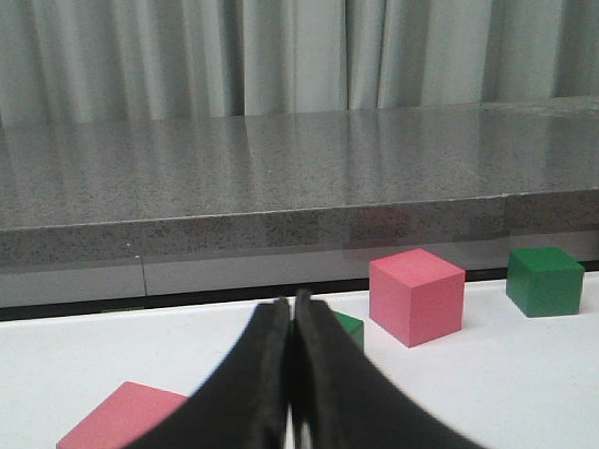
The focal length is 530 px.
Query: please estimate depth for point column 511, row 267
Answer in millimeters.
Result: Around 537mm.
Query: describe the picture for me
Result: A dark, blurry gripper is in front of a few pinkish-red and green blocks on a white surface, with a speckled grey slab and a pale curtain behind.
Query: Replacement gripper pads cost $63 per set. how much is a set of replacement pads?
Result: $63 per set
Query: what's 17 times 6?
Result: 17 times 6 is 102.
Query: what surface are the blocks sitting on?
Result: They're on a plain white surface.
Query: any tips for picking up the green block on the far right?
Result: Line the jaws up with two opposite sides and close them gently so it doesn't get knocked over.
